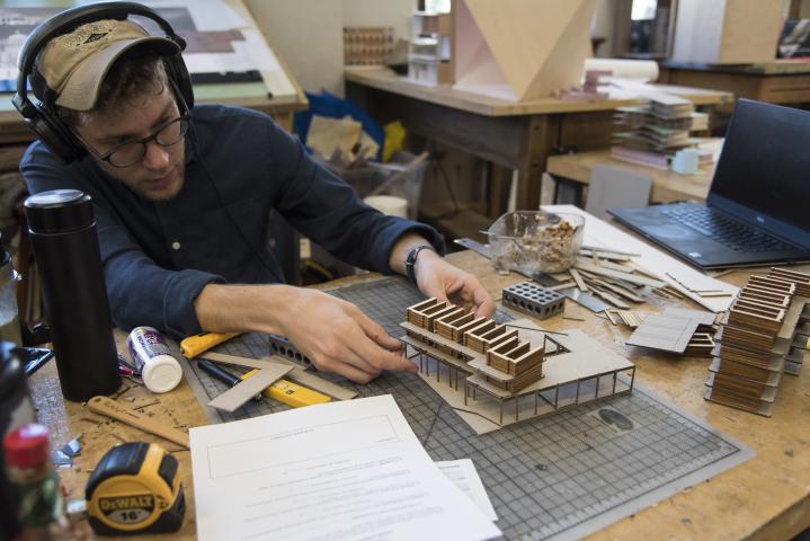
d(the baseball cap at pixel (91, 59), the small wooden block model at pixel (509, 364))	66.6 centimeters
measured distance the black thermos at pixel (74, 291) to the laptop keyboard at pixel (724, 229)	105.0 centimeters
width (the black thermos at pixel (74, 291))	6.9 centimeters
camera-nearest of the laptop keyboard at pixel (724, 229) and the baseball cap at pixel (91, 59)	the baseball cap
